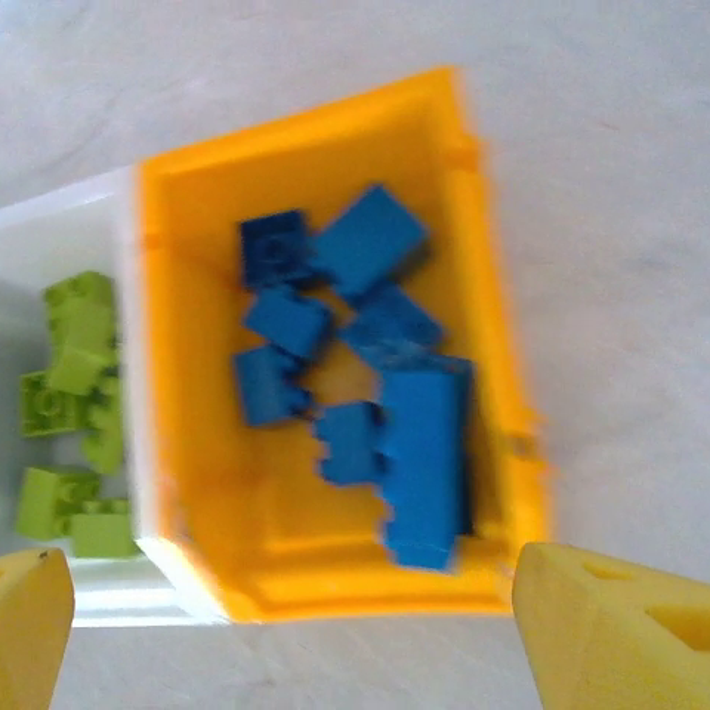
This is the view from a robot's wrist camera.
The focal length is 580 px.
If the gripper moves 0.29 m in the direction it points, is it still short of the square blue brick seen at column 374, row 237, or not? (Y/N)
N
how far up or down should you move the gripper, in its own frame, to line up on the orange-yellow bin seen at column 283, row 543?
11.4 cm down
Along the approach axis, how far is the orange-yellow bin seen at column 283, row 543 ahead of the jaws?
12.5 cm
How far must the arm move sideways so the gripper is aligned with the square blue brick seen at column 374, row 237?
3.5 cm to the right
